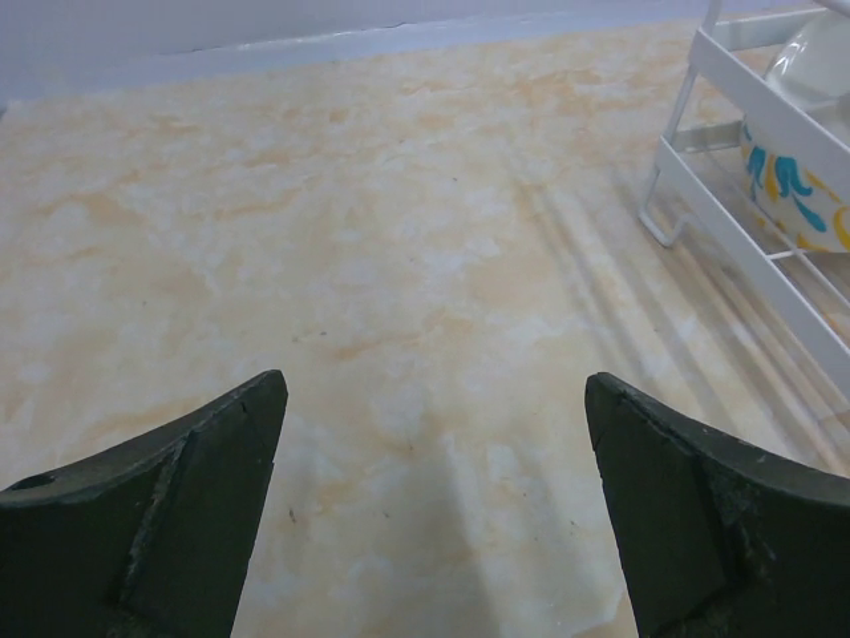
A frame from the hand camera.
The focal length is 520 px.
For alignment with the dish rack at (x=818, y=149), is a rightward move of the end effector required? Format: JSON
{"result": true}
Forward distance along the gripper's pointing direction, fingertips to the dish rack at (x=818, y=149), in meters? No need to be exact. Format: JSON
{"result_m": 0.08}
